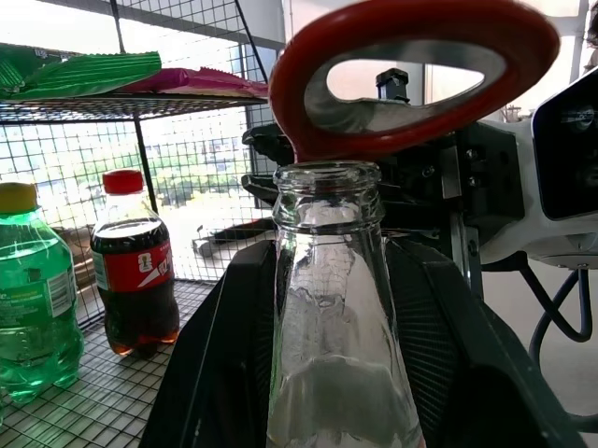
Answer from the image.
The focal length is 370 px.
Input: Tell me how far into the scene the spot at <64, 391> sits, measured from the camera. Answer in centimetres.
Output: 28.0 cm.
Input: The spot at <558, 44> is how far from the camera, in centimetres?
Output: 6.1 cm.
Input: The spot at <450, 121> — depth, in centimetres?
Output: 7.4 cm.
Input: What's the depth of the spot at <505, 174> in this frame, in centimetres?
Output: 13.7 cm.
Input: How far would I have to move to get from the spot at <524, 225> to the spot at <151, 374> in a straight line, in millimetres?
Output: 281 mm.
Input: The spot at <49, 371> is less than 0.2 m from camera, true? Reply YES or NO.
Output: NO.
